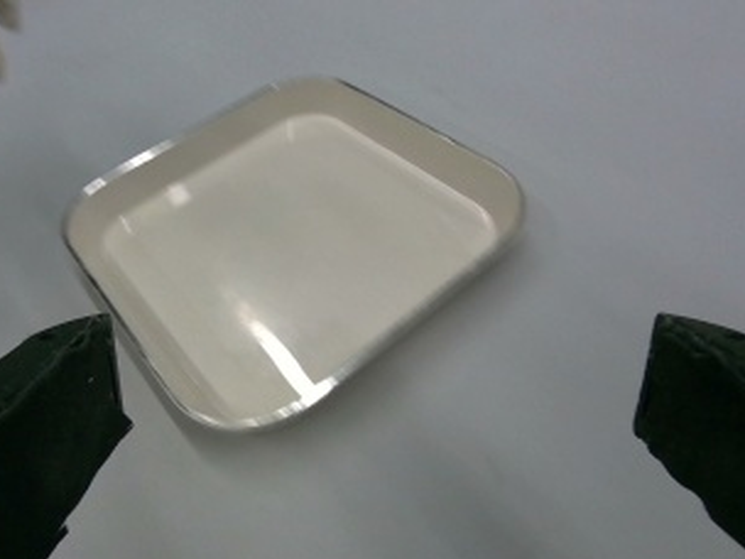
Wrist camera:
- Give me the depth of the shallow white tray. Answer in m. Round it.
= 0.23
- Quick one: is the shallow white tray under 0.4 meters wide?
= Yes.
